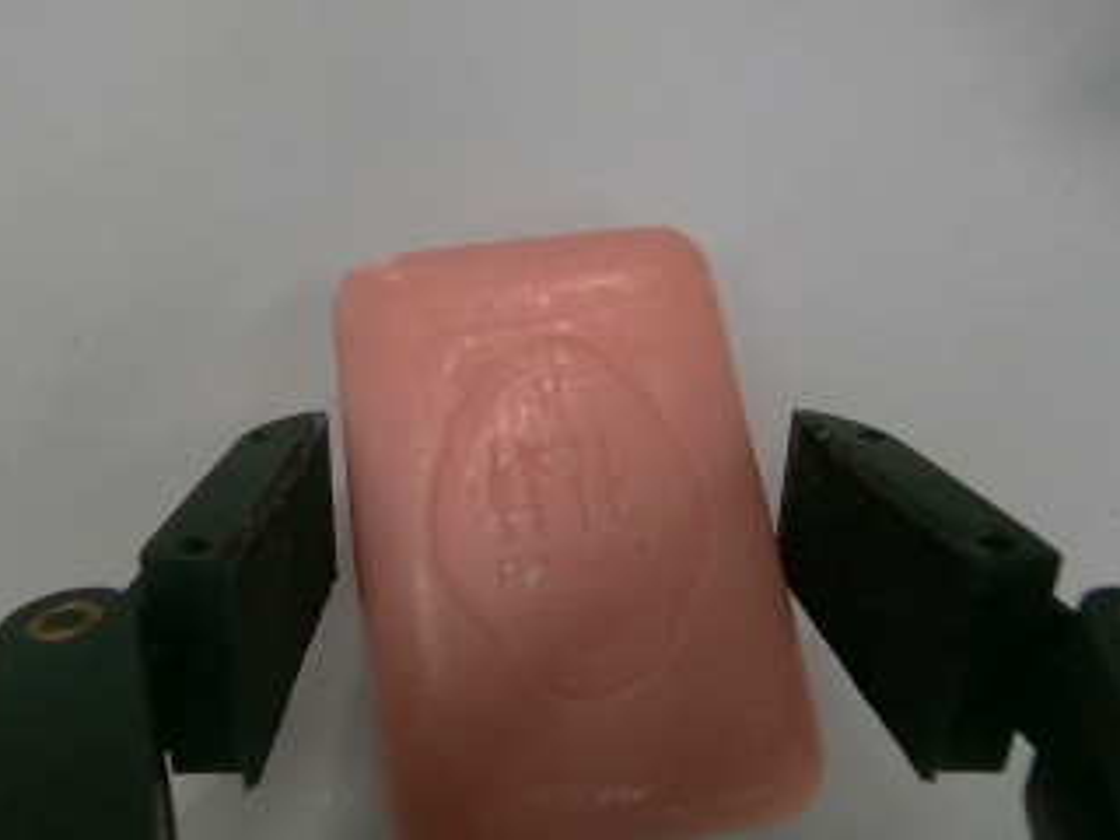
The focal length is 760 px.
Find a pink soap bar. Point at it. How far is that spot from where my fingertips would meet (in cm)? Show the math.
Where the fingertips would meet: pixel (544, 470), depth ≈ 11.4 cm
Pink soap bar: pixel (596, 712), depth ≈ 8.8 cm
Forward = object depth - fingertip depth = 8.8 - 11.4 = -2.6 cm
Right of the fingertips ≈ 0.4 cm
Down from the fingertips ≈ 2.6 cm
Distance = √(forward² + right² + down²) = √((-2.6)² + 0.4² + 2.6²) = 3.7 cm
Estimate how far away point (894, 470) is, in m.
0.08
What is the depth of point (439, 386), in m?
0.10
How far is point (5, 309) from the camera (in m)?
0.13
